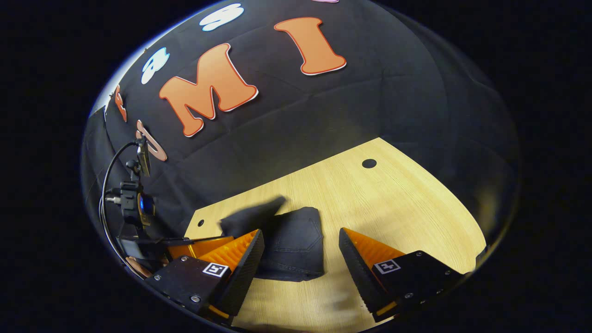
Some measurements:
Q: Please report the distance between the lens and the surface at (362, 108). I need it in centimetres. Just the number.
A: 50.5
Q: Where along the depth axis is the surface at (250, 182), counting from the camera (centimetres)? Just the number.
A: 67.4
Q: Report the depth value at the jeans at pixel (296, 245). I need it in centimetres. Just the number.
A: 33.6
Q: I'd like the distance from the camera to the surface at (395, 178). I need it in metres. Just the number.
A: 0.404
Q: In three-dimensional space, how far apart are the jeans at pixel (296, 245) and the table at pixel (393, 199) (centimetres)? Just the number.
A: 30.0
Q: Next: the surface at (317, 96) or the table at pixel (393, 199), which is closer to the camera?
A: table at pixel (393, 199)
